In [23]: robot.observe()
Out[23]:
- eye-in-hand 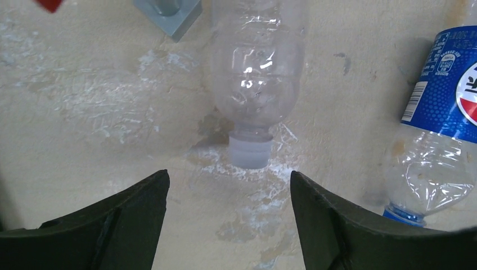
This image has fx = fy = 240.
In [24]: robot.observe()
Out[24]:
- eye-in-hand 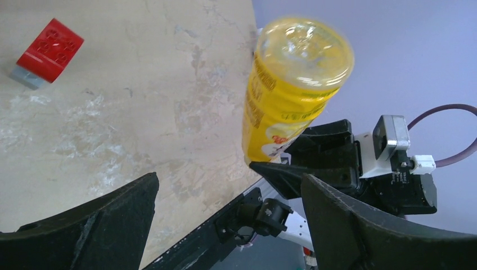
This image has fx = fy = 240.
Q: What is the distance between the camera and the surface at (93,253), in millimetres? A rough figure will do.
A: 81 mm.
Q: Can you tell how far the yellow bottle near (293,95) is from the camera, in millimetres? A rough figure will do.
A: 159 mm.
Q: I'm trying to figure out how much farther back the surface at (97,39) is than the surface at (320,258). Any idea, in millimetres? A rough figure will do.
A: 299 mm.
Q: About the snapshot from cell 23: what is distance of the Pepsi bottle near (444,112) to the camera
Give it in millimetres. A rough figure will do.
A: 175 mm.
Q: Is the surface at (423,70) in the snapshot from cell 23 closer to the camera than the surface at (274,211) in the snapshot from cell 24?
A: Yep.
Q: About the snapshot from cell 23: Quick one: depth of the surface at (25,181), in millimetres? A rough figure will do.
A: 197 mm.
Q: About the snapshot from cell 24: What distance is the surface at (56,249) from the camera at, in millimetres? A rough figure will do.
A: 64 mm.
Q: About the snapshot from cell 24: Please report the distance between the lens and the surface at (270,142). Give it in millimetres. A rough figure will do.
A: 226 mm.
